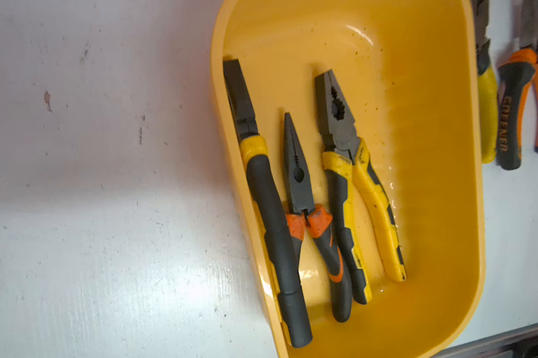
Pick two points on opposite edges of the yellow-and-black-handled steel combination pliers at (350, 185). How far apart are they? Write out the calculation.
True span ≈ 4.1 cm
Opposite edges: (328, 191), (379, 179)
Span in pixels = sqrt((379 - 328)^2 + (191 - 179)^2) = 52 px
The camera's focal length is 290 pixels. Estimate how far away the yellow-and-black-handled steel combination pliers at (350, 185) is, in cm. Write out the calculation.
Depth = focal length * true span / span in pixels = 290 * 4.1 / 52 = 22.9 cm
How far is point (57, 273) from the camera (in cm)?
19.4
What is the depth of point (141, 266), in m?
0.207
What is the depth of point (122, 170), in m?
0.194
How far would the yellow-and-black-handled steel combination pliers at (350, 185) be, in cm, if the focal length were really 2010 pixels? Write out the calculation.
Depth = focal length * true span / span in pixels = 2010 * 4.1 / 52 = 158.5 cm
